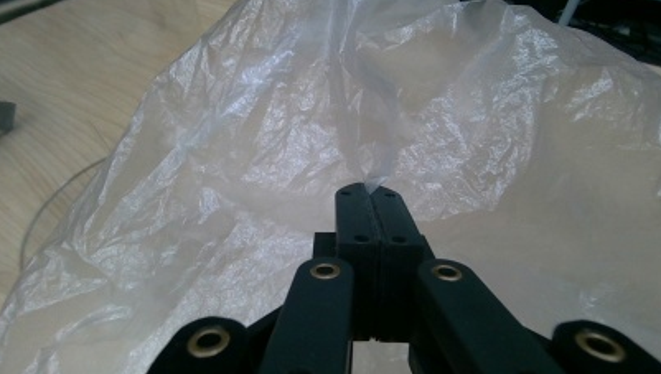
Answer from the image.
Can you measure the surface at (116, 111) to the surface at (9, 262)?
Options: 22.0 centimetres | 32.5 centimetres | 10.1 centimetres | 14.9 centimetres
14.9 centimetres

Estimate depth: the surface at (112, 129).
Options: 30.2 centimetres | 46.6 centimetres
30.2 centimetres

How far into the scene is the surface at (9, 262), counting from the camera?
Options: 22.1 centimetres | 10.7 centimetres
22.1 centimetres

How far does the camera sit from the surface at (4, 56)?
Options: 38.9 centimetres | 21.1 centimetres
38.9 centimetres

